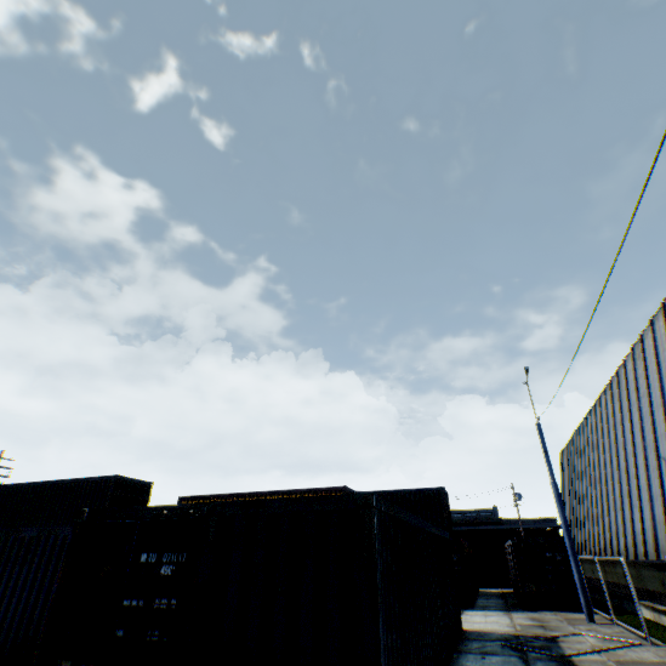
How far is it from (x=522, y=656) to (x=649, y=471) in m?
11.6

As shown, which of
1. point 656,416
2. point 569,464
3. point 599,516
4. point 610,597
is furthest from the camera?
point 569,464

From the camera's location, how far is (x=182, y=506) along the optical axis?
6.20m

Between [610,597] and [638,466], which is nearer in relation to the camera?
[638,466]

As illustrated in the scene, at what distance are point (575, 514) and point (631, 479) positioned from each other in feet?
48.9

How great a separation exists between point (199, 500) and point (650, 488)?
25.4m

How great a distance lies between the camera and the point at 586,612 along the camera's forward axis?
14727 millimetres

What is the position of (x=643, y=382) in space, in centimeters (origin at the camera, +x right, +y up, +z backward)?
(1450, -234, -1779)

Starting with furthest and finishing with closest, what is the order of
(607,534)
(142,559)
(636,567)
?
(607,534), (636,567), (142,559)

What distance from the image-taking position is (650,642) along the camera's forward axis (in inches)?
430

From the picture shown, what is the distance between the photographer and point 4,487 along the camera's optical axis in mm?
22390

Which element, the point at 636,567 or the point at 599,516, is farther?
the point at 599,516

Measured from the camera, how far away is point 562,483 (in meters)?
37.9

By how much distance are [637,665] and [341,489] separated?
16331mm

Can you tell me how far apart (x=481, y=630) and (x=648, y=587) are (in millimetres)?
9567

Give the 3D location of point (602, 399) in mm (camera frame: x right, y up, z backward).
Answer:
(17392, -4329, -24668)

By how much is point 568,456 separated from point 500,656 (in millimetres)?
31043

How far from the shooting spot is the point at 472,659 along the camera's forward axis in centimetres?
964

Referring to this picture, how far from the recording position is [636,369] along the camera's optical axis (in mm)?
18792

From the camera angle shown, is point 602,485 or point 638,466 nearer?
point 638,466

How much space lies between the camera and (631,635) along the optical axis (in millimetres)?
12187

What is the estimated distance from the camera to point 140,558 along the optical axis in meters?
6.01

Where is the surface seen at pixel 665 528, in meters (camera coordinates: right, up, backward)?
(12.87, -7.57, -14.72)
